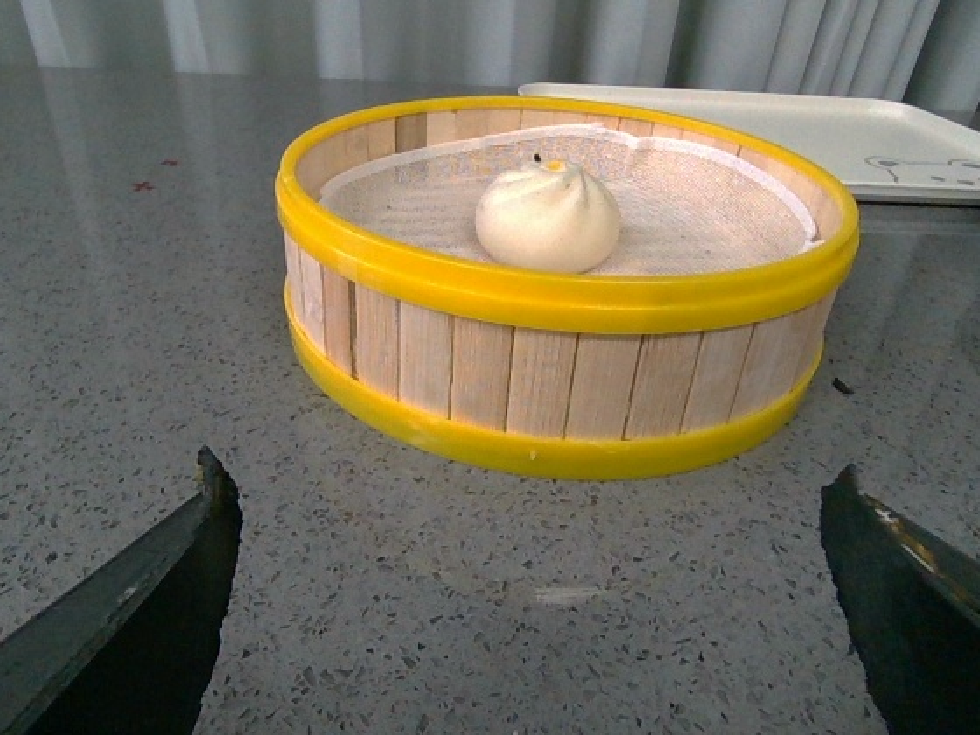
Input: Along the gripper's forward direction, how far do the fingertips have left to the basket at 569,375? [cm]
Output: 9.1 centimeters
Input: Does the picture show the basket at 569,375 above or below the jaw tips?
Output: Above
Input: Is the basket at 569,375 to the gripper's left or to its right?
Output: Right
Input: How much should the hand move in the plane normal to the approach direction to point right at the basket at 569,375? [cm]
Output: 2.2 centimeters right, 3.3 centimeters down
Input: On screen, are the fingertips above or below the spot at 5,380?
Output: Below
